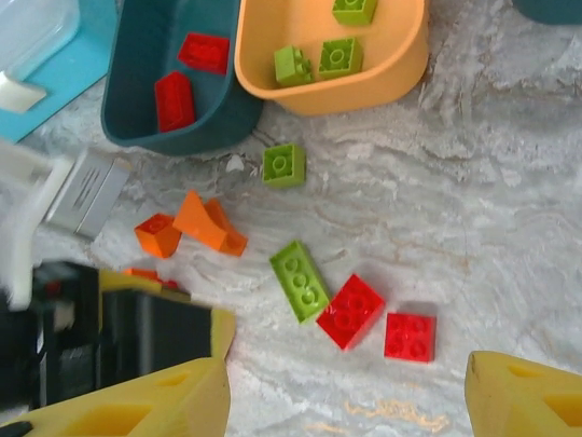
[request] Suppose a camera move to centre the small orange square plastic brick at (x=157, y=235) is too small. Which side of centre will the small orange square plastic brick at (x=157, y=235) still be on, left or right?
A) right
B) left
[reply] B) left
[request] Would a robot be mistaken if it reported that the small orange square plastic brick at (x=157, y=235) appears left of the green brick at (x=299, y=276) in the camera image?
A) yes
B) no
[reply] B) no
